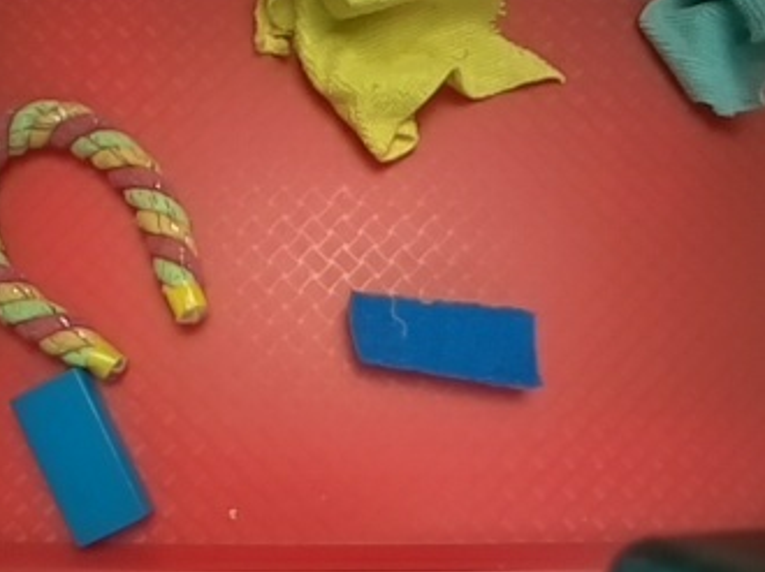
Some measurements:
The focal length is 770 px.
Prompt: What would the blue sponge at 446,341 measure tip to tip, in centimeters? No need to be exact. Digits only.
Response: 7

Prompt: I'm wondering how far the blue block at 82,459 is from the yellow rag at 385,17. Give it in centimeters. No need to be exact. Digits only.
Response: 20

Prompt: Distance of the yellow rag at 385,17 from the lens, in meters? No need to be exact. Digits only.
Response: 0.29

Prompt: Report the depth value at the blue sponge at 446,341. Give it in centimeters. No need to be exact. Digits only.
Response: 28

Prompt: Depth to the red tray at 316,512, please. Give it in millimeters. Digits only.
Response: 288

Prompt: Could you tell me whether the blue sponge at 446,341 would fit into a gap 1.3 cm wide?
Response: No

